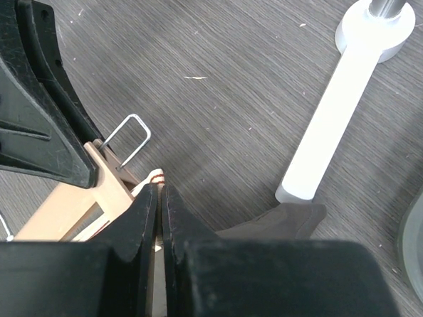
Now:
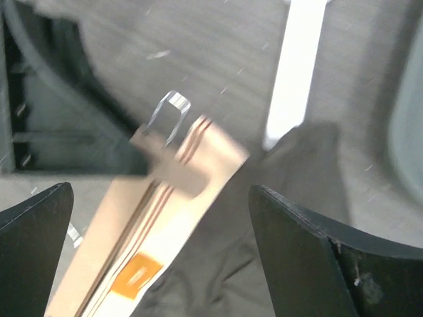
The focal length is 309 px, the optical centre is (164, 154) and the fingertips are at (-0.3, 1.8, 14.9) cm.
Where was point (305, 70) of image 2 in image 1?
[338, 126]
